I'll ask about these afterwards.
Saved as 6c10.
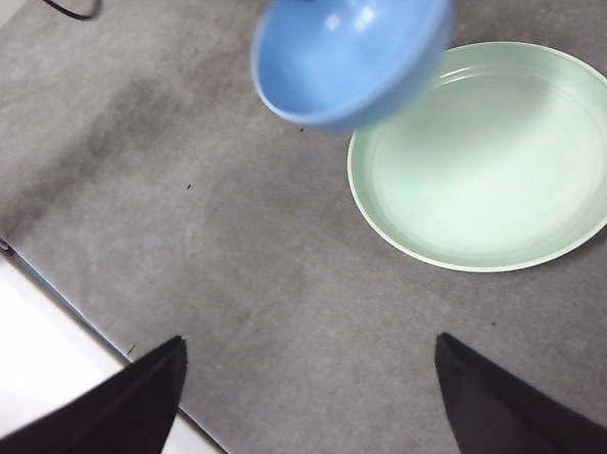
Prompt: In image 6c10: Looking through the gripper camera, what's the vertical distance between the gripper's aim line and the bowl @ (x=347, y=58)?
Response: up by 2.9 inches

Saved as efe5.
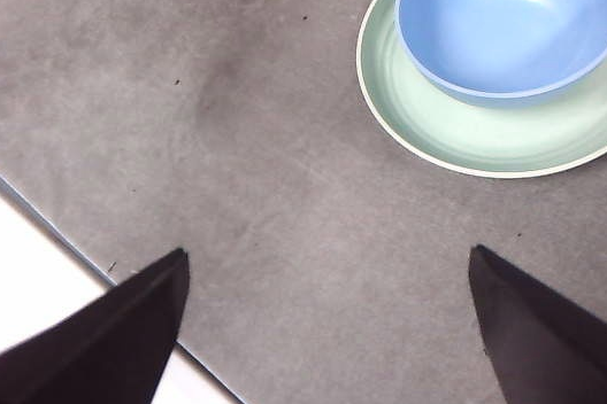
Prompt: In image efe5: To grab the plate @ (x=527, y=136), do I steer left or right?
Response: right

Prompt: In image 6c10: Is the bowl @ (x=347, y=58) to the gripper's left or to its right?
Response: right

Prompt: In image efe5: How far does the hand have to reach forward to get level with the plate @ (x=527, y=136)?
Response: 8.3 inches

